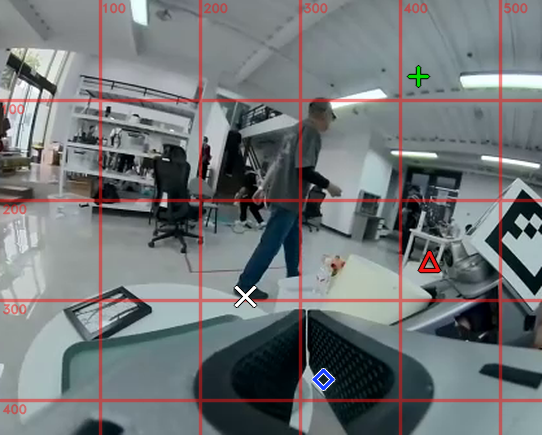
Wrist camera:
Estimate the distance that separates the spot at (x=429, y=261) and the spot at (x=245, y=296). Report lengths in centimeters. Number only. 334
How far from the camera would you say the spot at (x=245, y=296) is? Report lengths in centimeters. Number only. 159
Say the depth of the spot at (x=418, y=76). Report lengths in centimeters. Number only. 183
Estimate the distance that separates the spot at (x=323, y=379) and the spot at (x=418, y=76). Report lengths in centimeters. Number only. 329
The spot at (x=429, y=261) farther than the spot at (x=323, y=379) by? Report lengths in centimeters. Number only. 275
